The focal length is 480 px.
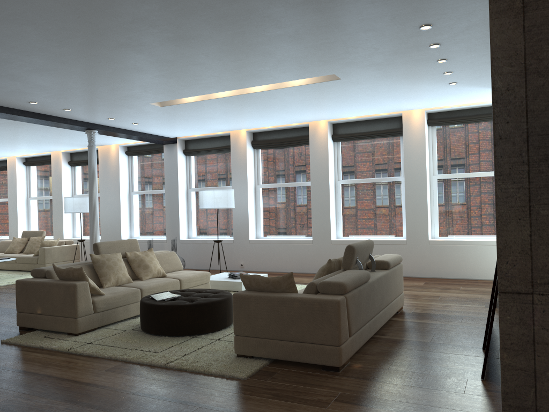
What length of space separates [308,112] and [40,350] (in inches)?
220

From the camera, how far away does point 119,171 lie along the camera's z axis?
463 inches

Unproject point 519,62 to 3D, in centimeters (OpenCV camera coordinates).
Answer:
(82, -48, 159)

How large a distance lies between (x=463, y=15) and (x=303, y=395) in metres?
3.49

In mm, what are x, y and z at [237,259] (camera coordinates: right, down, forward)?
(-793, 1164, 10271)

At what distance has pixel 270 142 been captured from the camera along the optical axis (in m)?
10.1

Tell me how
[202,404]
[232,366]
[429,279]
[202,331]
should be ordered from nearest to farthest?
1. [202,404]
2. [232,366]
3. [202,331]
4. [429,279]

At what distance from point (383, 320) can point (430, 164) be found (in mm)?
4585

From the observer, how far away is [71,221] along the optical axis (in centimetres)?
1290

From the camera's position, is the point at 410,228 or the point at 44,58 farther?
the point at 410,228

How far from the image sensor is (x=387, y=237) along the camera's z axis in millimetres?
9161

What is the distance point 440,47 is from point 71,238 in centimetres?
1096

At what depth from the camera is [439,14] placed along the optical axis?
13.8ft

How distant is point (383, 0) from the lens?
3879mm

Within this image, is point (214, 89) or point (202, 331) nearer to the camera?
point (202, 331)

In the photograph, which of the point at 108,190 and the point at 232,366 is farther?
the point at 108,190

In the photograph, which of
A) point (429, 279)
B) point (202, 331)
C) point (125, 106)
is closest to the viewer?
point (202, 331)

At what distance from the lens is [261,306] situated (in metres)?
4.10

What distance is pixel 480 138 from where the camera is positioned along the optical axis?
8.46 metres

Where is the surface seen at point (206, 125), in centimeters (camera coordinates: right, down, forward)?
(-134, -158, 931)

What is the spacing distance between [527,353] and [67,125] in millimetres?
8312

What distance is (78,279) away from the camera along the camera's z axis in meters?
5.28

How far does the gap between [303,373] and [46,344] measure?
2748 millimetres
